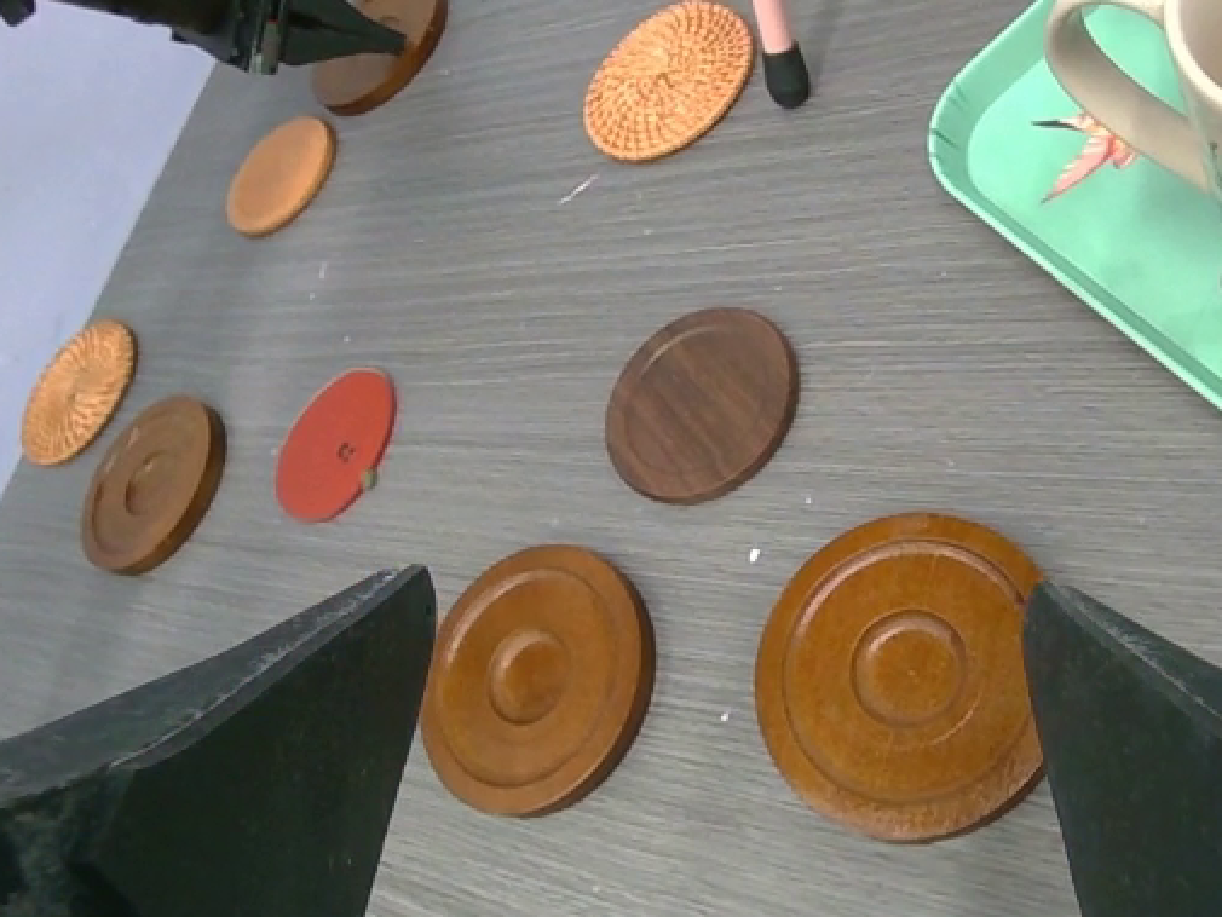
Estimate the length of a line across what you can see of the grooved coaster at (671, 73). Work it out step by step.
True span ~ 9.7 cm
Edges: (600, 150), (737, 13)
Apparent span = sqrt((737 - 600)**2 + (150 - 13)**2) = 194 px
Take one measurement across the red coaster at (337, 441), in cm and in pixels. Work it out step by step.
True span ~ 8.7 cm
Edges: (306, 522), (364, 368)
Apparent span = sqrt((364 - 306)**2 + (522 - 368)**2) = 165 px
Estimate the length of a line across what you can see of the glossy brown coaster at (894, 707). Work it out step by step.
True span ~ 10.8 cm
Edges: (896, 516), (900, 840)
Apparent span = sqrt((900 - 896)**2 + (840 - 516)**2) = 324 px
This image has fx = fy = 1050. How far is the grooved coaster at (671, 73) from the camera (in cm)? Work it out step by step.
Depth = focal length * true span / apparent span = 1050 * 9.7 / 194 = 52.5 cm
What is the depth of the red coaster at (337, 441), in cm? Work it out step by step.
Depth = focal length * true span / apparent span = 1050 * 8.7 / 165 = 55.4 cm
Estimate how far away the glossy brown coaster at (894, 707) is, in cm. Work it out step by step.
Depth = focal length * true span / apparent span = 1050 * 10.8 / 324 = 35.0 cm
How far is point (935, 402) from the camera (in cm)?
39.1
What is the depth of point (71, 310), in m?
0.796
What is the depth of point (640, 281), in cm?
49.0
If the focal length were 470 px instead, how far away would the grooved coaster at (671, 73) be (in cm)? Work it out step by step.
Depth = focal length * true span / apparent span = 470 * 9.7 / 194 = 23.5 cm
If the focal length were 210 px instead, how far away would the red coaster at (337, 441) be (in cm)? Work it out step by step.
Depth = focal length * true span / apparent span = 210 * 8.7 / 165 = 11.1 cm
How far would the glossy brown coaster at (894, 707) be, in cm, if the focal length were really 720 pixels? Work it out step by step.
Depth = focal length * true span / apparent span = 720 * 10.8 / 324 = 24.0 cm
